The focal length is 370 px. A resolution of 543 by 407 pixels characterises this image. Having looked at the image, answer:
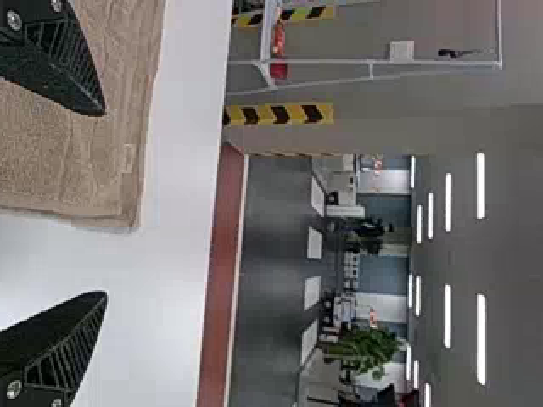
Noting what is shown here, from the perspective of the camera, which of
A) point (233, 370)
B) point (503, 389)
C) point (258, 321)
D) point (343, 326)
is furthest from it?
point (343, 326)

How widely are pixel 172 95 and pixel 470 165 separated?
723.9 cm

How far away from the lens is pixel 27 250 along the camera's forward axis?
0.246 metres

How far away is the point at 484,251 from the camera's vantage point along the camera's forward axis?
5710 mm

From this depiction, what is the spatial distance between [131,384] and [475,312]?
667.6 cm

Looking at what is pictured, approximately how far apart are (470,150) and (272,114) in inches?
54.98

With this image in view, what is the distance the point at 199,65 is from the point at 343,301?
9425 millimetres

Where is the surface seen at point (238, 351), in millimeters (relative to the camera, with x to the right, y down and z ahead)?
(-292, 1293, 3192)

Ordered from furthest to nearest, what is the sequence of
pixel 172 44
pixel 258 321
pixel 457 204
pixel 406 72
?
pixel 457 204 → pixel 258 321 → pixel 406 72 → pixel 172 44

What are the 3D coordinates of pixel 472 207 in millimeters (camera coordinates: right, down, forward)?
(3390, 72, 6411)

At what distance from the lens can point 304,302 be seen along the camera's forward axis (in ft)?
21.061

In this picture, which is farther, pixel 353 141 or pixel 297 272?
pixel 297 272

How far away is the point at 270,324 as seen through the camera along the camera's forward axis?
4.225 metres

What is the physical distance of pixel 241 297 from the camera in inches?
126.62

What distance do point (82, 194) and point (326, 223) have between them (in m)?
8.880

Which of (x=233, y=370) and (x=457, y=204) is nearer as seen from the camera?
(x=233, y=370)

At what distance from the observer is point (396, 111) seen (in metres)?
2.024

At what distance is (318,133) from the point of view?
238.5 centimetres

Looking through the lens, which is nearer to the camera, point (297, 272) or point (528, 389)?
point (528, 389)

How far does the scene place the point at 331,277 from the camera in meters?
10.428

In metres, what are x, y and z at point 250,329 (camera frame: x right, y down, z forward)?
(-0.207, 1.205, 3.506)

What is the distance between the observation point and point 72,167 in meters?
0.273

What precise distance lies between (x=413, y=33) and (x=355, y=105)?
50.5 cm
